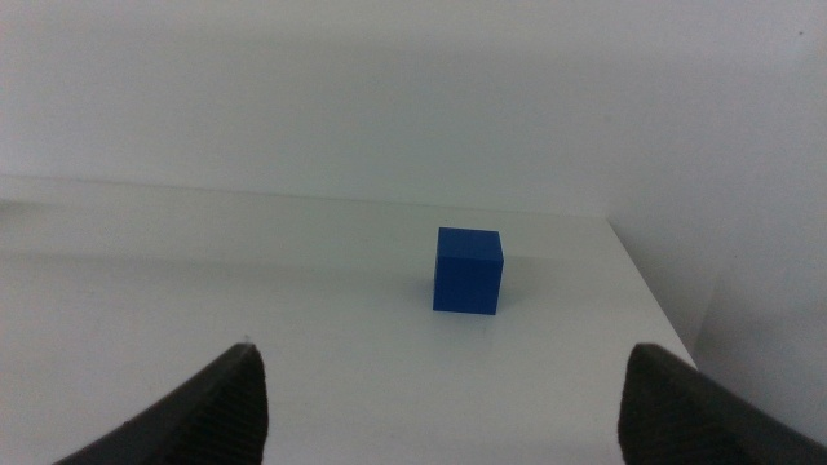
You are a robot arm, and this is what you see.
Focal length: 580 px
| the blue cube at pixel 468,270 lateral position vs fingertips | 0.03 m to the right |
